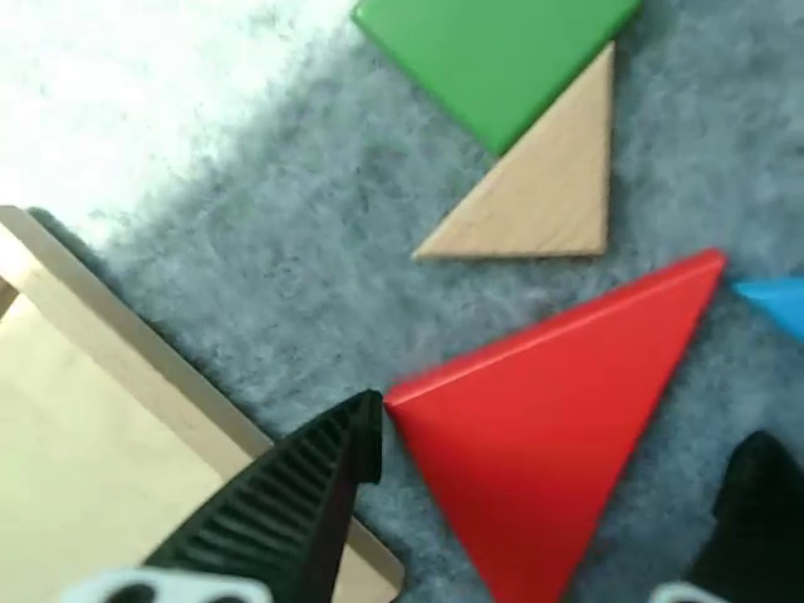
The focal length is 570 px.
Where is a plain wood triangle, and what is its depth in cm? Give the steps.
Pixel: (540, 202)
Endpoints: (511, 148), (607, 237)
Span in pixels = sqrt((607 - 511)**2 + (237 - 148)**2) = 131 px
Real span ~ 2.3 cm
Distance from the camera = focal length * real span / span in pixels = 570 * 2.3 / 131 = 10.0 cm
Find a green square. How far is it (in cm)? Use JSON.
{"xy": [496, 52], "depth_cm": 9.2}
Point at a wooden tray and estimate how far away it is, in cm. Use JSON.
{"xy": [140, 358], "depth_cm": 12.1}
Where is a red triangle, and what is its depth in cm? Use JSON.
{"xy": [565, 378], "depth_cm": 10.3}
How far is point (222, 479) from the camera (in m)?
0.13
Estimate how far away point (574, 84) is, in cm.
9.3
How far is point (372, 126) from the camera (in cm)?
10.7
